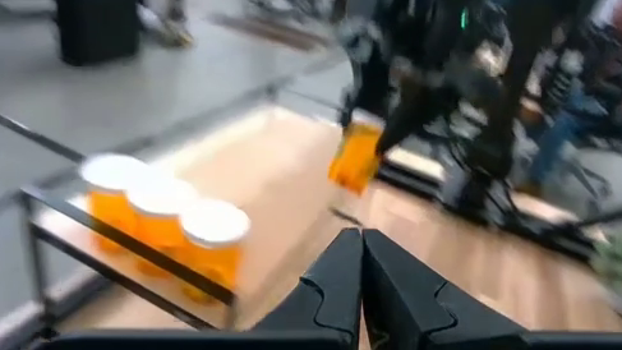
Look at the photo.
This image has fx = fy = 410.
> How far back from the lens is the surface at (387, 341), in mm?
Approximately 76 millimetres.
> How far is the surface at (254, 87) away from the surface at (221, 24), in mm?
Approximately 1907 millimetres.
> More than 270 millimetres between the camera and the surface at (74, 313)? Reply YES or NO.
YES.
> Could you check if the surface at (12, 127) is closer to the camera than 1000 millimetres? Reply YES or NO.
NO.
> The surface at (284, 150) is less than 400 millimetres from camera, true? Reply YES or NO.
NO.
